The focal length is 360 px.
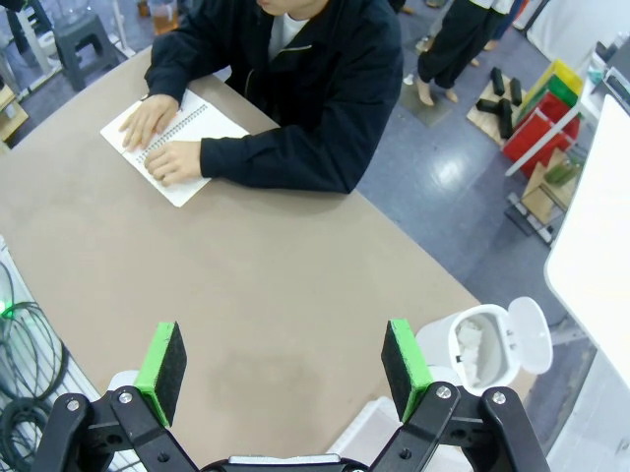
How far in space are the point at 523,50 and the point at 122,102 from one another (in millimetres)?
3390

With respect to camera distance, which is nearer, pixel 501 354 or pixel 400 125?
pixel 501 354

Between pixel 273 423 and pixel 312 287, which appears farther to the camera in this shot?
pixel 312 287

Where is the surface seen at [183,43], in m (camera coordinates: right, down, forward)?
(-0.286, -0.437, 0.654)

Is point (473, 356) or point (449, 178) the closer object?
point (473, 356)

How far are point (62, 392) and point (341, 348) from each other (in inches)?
23.71

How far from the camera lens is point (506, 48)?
2.529 m

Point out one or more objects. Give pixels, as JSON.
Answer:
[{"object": "round white bin", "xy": [463, 355]}]

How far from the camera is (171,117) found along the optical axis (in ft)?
2.178

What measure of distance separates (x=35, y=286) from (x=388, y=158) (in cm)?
167.6

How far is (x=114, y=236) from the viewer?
0.585 meters

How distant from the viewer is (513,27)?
2.749 meters

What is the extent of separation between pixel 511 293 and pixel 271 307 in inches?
60.79

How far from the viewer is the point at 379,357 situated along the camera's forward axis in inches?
22.91

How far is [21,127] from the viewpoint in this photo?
1532 mm

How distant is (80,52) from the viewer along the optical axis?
1.690 metres

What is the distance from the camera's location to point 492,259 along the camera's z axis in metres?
1.717

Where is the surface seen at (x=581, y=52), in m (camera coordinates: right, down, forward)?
(2.591, -1.879, 2.414)
